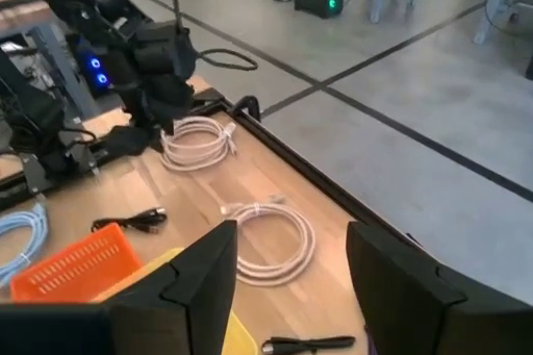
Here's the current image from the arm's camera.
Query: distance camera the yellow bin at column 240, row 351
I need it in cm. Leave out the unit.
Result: 42.1
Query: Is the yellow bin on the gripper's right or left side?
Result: left
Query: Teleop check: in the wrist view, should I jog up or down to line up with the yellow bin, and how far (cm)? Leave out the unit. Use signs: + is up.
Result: -29.7
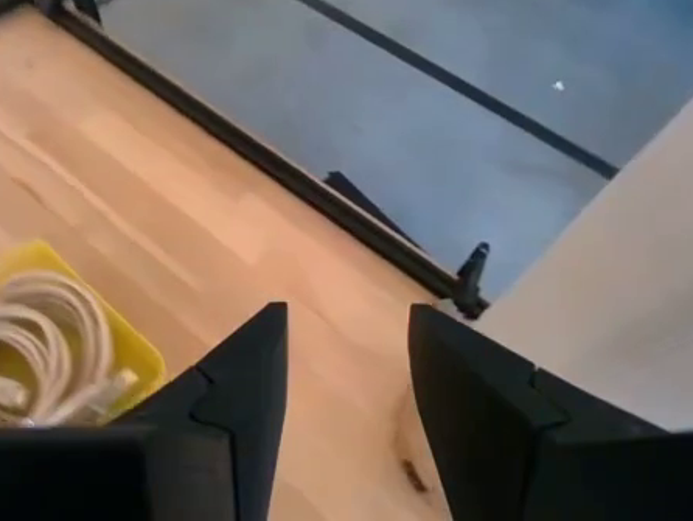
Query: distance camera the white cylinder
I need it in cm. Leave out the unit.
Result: 15.3
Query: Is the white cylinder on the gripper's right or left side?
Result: right
